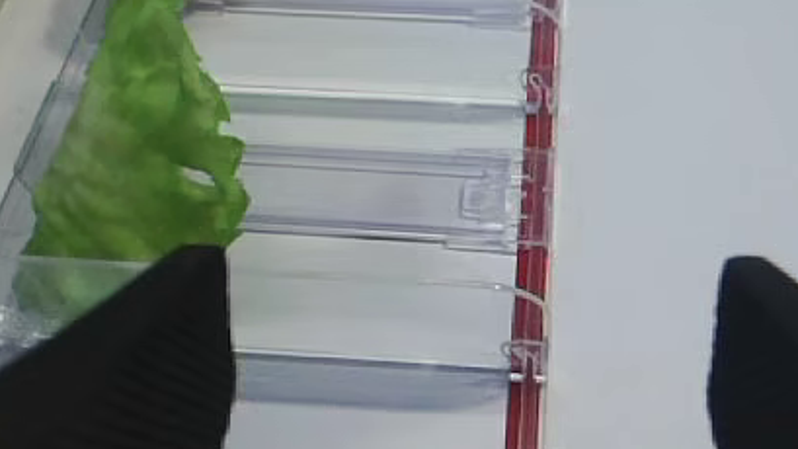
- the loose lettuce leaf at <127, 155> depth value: 283 mm
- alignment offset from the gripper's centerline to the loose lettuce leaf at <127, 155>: 104 mm to the left, 50 mm down
